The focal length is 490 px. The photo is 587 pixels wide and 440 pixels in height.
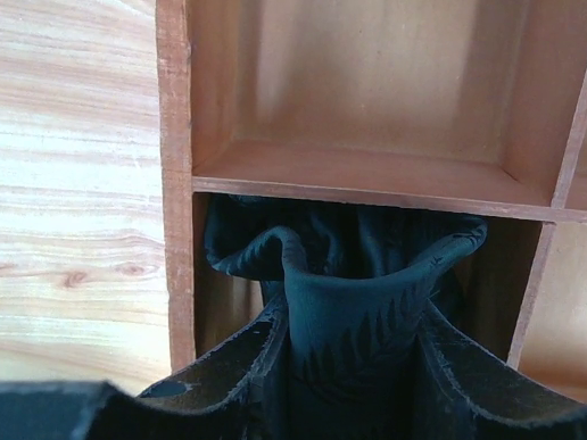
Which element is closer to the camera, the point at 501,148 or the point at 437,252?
the point at 437,252

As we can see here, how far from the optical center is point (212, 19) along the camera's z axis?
4.98 inches

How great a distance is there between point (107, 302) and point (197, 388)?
0.119 metres

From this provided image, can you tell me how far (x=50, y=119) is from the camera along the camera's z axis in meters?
0.163

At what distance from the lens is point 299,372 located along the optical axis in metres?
0.097

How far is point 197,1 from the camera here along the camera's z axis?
0.380 ft

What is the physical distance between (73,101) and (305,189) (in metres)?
0.082

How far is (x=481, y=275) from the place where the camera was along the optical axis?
0.515 ft

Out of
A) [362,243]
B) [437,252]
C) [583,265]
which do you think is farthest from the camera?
[583,265]

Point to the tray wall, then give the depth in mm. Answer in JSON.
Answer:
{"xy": [173, 130], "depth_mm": 121}

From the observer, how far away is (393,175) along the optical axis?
0.136 m

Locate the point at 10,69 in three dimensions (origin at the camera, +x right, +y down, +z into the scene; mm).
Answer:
(-83, -45, 159)

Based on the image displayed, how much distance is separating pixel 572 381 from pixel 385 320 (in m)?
0.127

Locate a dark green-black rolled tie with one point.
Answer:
[345,245]

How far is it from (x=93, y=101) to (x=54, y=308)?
0.077 meters

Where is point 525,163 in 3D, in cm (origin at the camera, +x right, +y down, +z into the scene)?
(6.6, -1.6, 13.3)

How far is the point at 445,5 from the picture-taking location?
13.6 centimetres

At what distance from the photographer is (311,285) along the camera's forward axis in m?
0.097

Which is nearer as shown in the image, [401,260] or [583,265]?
[401,260]
